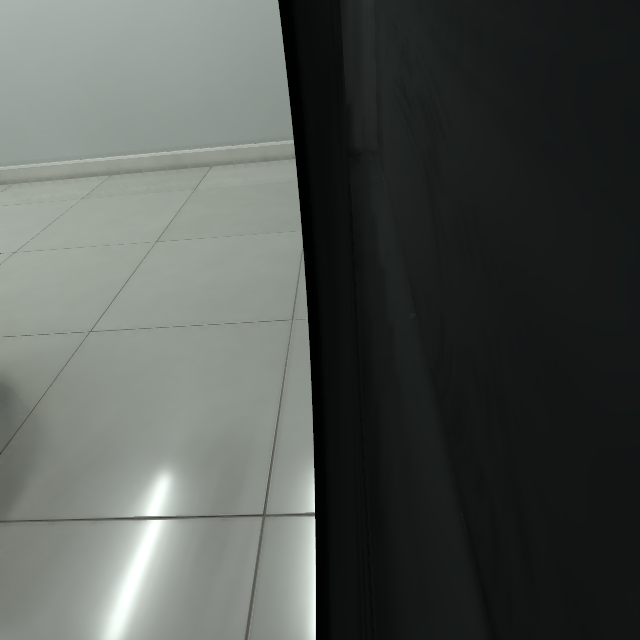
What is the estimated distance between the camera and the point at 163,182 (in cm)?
249.7

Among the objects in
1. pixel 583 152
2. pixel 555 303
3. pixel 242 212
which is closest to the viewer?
pixel 583 152

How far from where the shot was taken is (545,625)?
0.44 meters

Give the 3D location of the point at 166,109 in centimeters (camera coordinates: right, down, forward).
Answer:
(-83.0, -113.8, 250.3)

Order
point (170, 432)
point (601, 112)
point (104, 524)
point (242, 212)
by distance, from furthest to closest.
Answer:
point (242, 212) > point (170, 432) > point (104, 524) > point (601, 112)

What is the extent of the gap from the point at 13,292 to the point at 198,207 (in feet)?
2.75

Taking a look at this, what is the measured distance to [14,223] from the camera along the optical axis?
86.39 inches

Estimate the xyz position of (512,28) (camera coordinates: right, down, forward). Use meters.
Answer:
(0.179, -0.271, 0.431)

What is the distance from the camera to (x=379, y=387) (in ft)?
3.47

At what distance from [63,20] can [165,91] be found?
547mm

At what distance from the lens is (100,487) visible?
906mm

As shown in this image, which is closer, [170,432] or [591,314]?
[591,314]

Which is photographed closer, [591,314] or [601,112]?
[601,112]

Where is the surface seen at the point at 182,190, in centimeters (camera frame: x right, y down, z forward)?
(-70.0, -65.9, 235.6)

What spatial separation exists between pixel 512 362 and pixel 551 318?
0.12 meters

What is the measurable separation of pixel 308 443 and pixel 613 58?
0.81 m

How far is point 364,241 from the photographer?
167.7 centimetres

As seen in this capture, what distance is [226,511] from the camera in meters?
0.84

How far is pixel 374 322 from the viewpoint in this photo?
1.26 m

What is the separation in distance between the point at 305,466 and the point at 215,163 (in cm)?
218.5

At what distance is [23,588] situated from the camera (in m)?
0.76

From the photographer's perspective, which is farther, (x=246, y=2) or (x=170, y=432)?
(x=246, y=2)

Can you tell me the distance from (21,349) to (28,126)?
1878 mm
